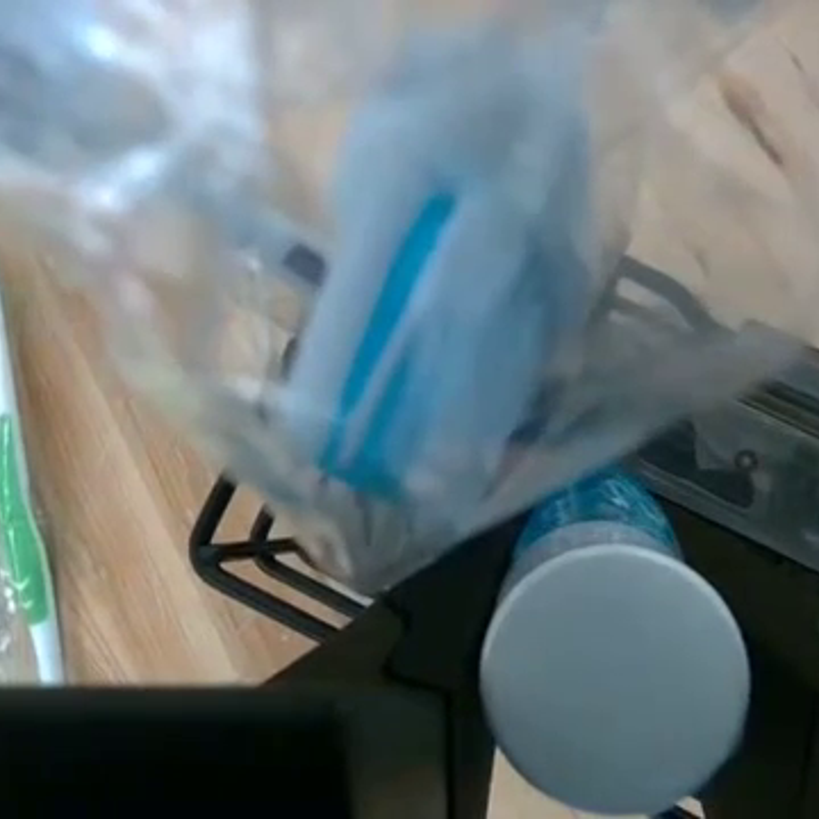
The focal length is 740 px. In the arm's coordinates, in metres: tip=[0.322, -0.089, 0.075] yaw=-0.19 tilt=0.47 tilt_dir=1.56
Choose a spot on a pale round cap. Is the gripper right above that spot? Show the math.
Pale round cap: at (613, 656)
Going straight down, the gripper lands at: (582, 537)
Gap right in the picture ≈ 0.002 m
Gap up in the picture ≈ -0.008 m
Picture right, in the arm's axes = (cos(yaw), sin(yaw)) = (cos(-0.19), sin(-0.19)) = (0.982, -0.189)
Picture up, in the arm's axes = (-sin(yaw), cos(yaw)) = (0.189, 0.982)
Move = gap right × picture right + gap up × picture up = 0.002 × (0.982, -0.189) + (-0.008) × (0.189, 0.982) = (0.000, -0.008) m
Goal = tip + move = (0.322, -0.089) + (0.000, -0.008) = (0.322, -0.097) m
Distance to move = √(0.000² + (-0.008)²) = 0.008 m
Lined up (within 0.02 m)? 0.008 < 0.02, so yes
